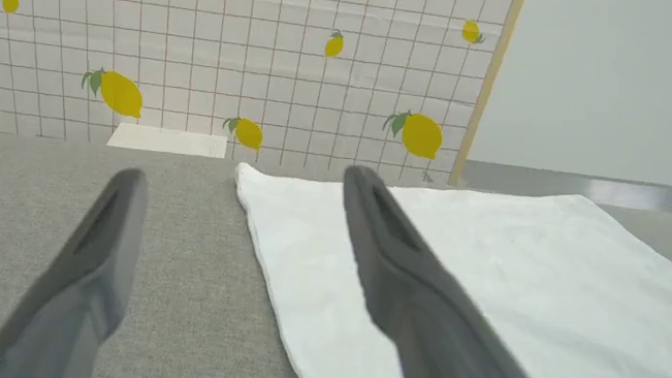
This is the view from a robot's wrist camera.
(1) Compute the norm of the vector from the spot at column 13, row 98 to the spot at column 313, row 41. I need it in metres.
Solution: 0.609 m
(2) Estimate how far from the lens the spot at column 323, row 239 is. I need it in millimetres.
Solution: The depth is 394 mm.
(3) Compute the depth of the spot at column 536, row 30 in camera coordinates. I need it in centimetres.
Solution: Depth: 116.7 cm.
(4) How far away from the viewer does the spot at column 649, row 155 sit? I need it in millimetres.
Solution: The spot at column 649, row 155 sits about 1379 mm away.
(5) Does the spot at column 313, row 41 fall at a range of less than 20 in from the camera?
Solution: no
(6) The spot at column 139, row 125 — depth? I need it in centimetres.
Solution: Roughly 97.5 cm from the viewpoint.
